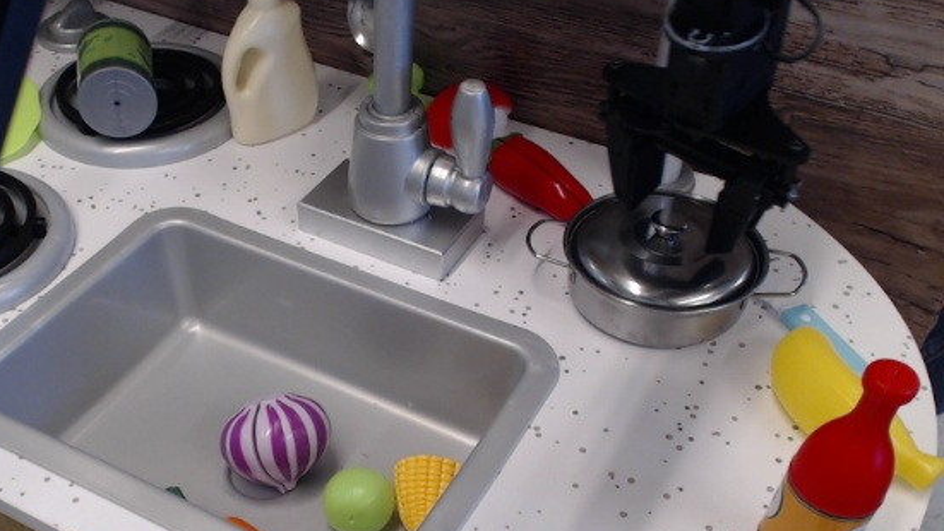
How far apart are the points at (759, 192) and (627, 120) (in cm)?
6.8
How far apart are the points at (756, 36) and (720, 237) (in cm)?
9.8
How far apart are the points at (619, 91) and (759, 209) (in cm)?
8.5
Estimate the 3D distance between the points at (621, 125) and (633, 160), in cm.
2.0
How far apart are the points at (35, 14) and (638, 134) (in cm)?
36.8
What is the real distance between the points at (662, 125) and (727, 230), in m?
0.057
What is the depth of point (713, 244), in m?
0.487
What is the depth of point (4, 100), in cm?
16.1
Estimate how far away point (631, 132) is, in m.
0.478
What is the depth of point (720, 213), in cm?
46.8
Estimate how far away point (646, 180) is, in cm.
51.6
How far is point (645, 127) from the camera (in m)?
0.482
